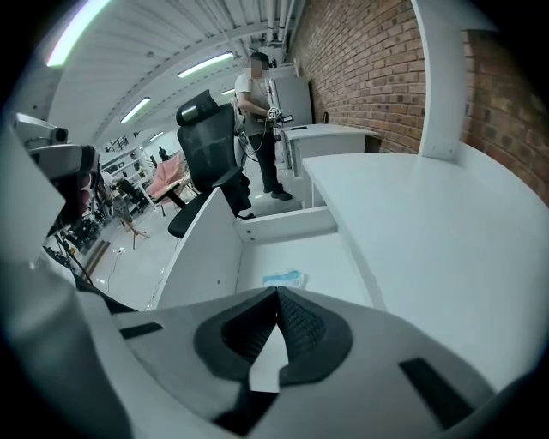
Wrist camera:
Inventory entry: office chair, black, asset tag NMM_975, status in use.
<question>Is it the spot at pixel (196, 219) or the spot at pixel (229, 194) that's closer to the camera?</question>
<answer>the spot at pixel (196, 219)</answer>
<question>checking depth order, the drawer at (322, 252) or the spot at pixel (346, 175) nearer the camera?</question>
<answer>the spot at pixel (346, 175)</answer>
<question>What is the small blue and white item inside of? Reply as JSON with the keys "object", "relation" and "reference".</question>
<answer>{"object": "small blue and white item", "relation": "in", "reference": "open white drawer"}</answer>
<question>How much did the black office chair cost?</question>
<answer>The photo can't show what the chair cost, so I can't tell.</answer>
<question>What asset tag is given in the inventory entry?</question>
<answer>The asset tag given is NMM_975.</answer>
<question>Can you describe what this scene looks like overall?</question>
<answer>This is a wide-angle view of a workspace with white furniture, a brick wall and long ceiling lights. Gripper jaws are in the foreground, above an open white drawer. Further back there are chairs and a person standing near a desk.</answer>
